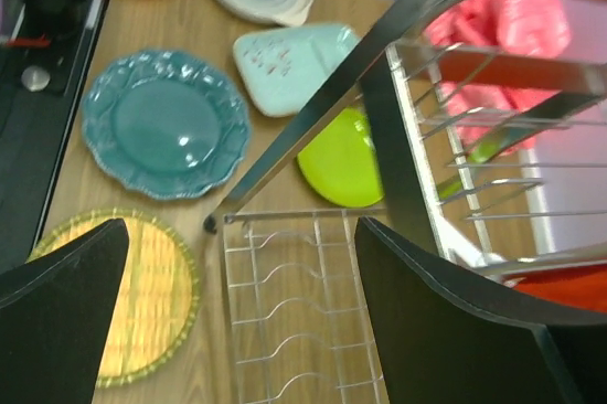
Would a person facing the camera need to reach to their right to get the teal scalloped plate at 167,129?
Yes.
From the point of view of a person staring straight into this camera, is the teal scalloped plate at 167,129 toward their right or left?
Right.
